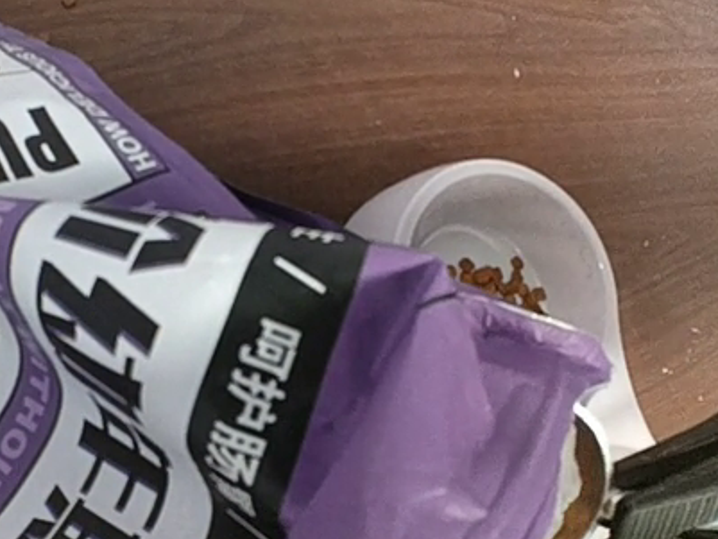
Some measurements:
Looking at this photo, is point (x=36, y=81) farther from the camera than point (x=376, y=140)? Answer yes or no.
No.
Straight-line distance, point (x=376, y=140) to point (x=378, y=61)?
It comes to 5.8cm.
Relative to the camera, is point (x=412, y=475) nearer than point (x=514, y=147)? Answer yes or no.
Yes.
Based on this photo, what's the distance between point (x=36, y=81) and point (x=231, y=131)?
Roughly 18.0cm.
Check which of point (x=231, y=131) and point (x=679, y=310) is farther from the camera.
Point (x=679, y=310), it's more distant.
